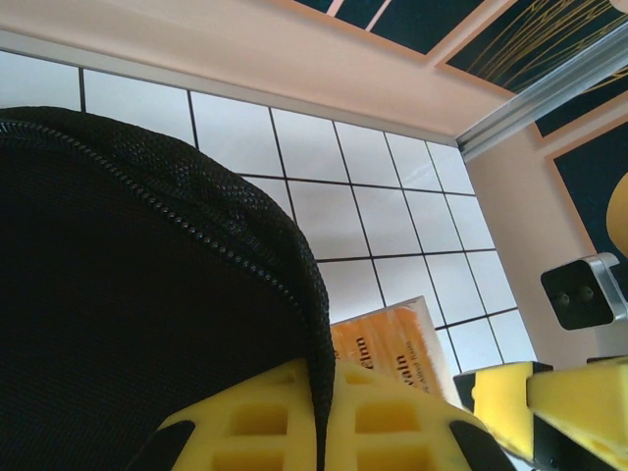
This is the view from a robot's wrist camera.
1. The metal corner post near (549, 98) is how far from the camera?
64.0 centimeters
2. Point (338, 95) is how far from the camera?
54.1 centimeters
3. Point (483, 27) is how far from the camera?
48.6 centimeters
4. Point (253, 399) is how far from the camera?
7.2 centimeters
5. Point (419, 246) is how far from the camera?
53.7 centimeters
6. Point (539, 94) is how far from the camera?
64.6 centimeters
